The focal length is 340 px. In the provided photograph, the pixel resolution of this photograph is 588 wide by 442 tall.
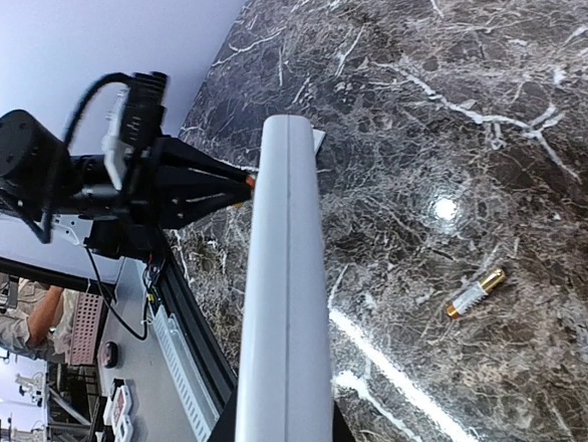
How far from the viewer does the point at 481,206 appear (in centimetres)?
20.6

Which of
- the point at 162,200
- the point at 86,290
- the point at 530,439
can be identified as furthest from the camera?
the point at 86,290

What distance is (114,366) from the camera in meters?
0.703

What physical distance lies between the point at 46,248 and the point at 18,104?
0.367 m

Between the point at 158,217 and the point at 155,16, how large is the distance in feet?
2.070

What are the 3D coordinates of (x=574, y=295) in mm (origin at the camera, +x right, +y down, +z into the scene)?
(157, 41, 145)

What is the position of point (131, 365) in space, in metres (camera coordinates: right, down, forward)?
(-0.334, 0.298, 0.615)

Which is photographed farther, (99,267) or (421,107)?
(99,267)

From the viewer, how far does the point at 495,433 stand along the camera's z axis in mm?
154

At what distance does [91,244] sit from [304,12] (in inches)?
20.57

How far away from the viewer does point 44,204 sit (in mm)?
231

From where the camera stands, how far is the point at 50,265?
73.6cm

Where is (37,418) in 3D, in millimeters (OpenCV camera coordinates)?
(-2570, 1995, 2392)

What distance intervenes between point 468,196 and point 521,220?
43mm

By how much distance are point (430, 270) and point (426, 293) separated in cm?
1.6

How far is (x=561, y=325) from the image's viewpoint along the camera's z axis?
0.481ft

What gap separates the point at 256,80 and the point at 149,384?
1.794 feet

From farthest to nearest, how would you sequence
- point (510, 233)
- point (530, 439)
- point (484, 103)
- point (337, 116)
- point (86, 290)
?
1. point (86, 290)
2. point (337, 116)
3. point (484, 103)
4. point (510, 233)
5. point (530, 439)

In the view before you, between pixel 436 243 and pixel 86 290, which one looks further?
pixel 86 290

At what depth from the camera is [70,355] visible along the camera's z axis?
0.867 metres

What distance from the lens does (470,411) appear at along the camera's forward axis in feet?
0.560

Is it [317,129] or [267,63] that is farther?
[267,63]

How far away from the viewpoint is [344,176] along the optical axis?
1.020ft
